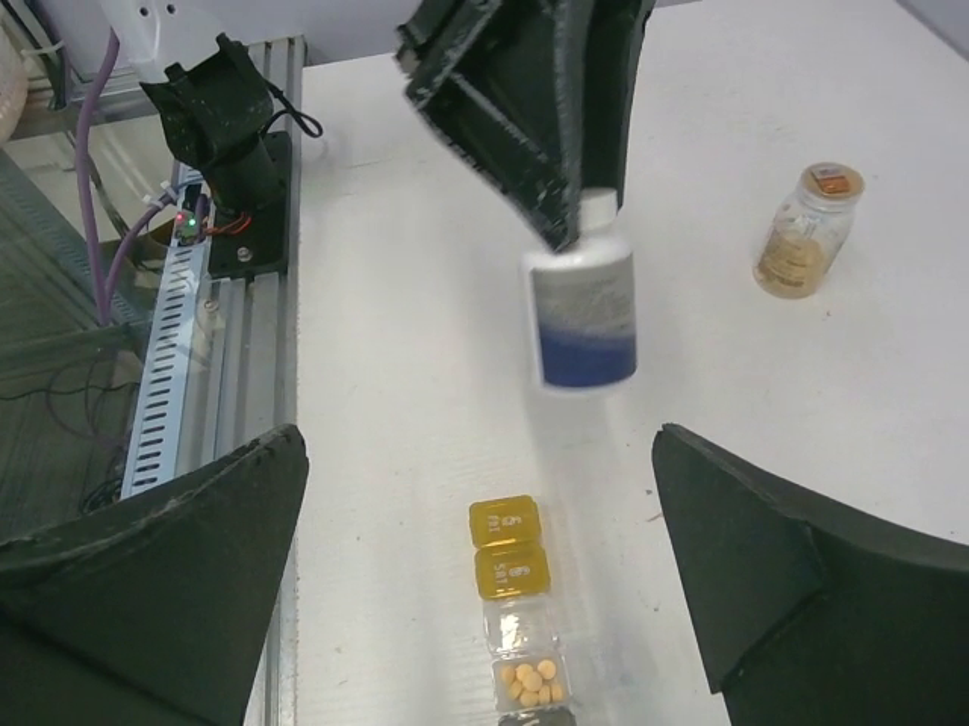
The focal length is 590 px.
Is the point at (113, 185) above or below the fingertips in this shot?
above
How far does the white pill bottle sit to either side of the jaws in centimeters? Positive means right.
+4.0
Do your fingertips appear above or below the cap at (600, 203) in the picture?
below
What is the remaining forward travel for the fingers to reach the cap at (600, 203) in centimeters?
12.6
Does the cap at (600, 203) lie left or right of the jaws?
right
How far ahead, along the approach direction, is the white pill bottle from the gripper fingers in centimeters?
10.1
